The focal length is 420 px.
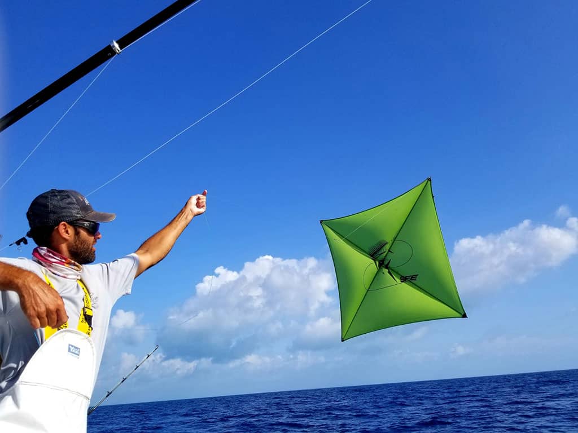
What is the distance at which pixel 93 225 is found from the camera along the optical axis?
1994mm

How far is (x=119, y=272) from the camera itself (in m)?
2.15

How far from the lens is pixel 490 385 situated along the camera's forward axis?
202 ft

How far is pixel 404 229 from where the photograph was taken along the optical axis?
11.2 meters

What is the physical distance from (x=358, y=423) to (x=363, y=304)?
13760 mm

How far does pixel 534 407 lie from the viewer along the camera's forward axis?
953 inches

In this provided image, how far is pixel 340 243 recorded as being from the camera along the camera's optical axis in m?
11.9

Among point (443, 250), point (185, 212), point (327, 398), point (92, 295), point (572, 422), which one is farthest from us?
point (327, 398)

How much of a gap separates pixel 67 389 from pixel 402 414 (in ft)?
92.8

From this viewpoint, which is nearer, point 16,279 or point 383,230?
point 16,279

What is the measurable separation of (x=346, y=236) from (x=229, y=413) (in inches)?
1382

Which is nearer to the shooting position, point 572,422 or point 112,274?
point 112,274

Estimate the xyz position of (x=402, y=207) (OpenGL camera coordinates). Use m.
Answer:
(3.07, 0.25, -11.25)

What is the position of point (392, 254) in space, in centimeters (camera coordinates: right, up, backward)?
(274, -101, -1105)

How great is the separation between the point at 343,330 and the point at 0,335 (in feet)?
34.9

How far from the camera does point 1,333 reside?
154 centimetres

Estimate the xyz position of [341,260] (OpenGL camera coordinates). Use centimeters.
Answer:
(149, -127, -1186)

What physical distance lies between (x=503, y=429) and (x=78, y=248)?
19.3m

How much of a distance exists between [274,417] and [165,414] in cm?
2843

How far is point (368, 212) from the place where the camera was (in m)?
11.4

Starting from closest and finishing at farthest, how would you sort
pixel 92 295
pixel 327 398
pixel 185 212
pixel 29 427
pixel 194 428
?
pixel 29 427
pixel 92 295
pixel 185 212
pixel 194 428
pixel 327 398

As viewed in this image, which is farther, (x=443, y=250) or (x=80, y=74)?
(x=443, y=250)

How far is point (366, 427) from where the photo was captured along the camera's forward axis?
64.2ft
